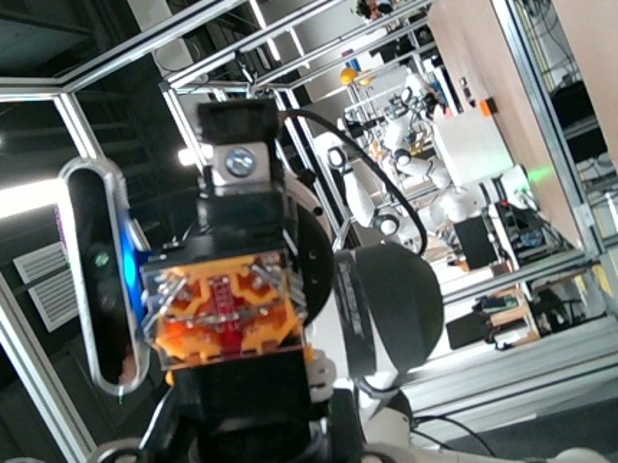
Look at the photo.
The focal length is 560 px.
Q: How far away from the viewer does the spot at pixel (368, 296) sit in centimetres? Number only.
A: 31.9
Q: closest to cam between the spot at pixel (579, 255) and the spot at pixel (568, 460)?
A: spot at pixel (568, 460)
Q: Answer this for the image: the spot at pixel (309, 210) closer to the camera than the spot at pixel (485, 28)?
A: Yep
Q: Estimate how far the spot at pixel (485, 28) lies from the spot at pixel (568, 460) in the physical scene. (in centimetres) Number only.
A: 180.6
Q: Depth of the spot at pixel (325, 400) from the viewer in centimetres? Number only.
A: 14.4
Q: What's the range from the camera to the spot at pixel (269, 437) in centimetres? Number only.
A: 13.2
